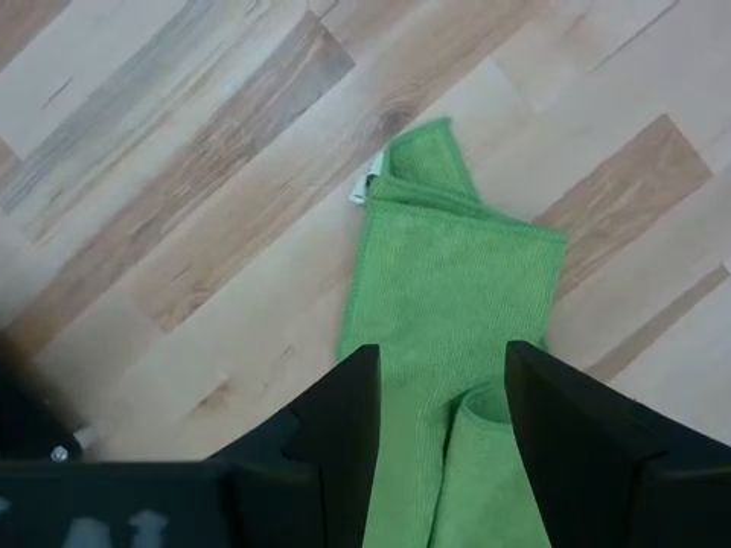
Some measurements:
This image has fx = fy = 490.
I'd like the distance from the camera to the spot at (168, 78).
around 11.3 in
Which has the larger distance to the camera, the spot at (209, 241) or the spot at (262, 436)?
the spot at (209, 241)
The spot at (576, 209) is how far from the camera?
around 10.8 in
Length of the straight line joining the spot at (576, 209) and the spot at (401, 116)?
around 4.4 in
